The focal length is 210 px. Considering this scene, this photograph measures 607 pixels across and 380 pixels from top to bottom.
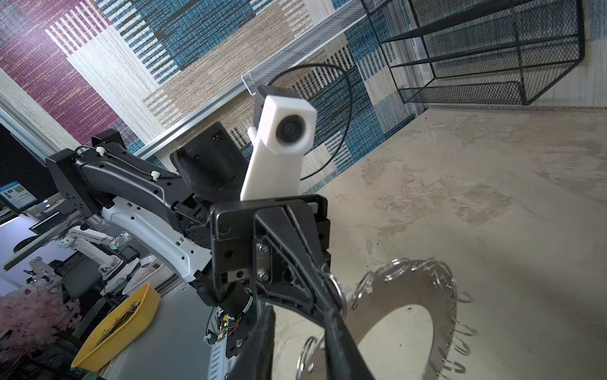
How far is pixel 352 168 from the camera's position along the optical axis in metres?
0.71

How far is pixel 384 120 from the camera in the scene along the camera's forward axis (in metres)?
0.78

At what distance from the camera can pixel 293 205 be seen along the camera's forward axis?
0.16 m

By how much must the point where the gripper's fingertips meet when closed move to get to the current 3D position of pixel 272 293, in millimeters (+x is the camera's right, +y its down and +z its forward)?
(-18, 17, 51)

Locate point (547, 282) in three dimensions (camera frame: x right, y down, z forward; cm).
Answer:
(29.1, 10.4, 25.0)

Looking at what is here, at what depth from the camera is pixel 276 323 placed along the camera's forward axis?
1.373 feet

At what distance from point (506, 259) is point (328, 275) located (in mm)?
319

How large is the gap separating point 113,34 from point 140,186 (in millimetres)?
514

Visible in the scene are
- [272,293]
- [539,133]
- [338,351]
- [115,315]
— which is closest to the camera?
[338,351]

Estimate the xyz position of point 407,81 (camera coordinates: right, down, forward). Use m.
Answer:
(0.364, -0.335, 0.721)

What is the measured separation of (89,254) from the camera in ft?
3.53

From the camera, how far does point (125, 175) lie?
0.29m

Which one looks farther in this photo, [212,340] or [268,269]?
[212,340]

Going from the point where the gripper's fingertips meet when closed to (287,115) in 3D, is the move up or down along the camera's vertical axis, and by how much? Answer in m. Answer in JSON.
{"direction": "up", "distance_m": 0.093}

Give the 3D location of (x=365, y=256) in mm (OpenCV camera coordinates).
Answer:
(128, 127, 419)

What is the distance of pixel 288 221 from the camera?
0.478ft

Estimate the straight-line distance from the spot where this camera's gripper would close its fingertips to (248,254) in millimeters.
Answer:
82

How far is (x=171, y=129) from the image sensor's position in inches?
23.95

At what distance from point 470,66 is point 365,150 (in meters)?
0.36

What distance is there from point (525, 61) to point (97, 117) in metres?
1.04

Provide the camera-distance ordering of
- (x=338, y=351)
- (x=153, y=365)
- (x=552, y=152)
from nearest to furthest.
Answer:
(x=338, y=351), (x=552, y=152), (x=153, y=365)

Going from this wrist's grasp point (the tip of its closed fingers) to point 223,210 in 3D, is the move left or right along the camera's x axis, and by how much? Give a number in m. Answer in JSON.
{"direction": "left", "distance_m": 0.051}

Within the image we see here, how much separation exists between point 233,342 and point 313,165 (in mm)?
531

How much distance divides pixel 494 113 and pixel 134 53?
0.93 m

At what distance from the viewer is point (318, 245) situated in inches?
5.25

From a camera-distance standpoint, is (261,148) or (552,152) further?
(552,152)

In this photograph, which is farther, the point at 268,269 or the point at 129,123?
the point at 129,123
